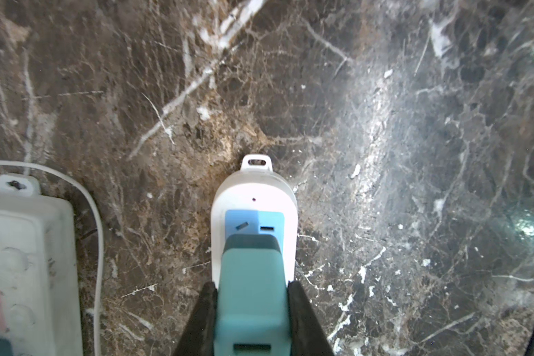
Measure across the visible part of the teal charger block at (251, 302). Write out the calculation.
Real size ≈ 2.4 cm
Opposite edges: (217, 302), (287, 302)
Apparent size = 287 − 217 = 70 px
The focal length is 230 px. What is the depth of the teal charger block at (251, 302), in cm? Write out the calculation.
Distance from the camera = focal length × real size / apparent size = 230 × 2.4 / 70 = 7.9 cm
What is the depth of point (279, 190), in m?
0.13
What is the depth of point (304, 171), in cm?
15.3
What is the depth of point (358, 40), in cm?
13.3
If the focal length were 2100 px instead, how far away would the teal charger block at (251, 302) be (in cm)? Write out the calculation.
Distance from the camera = focal length × real size / apparent size = 2100 × 2.4 / 70 = 72.0 cm
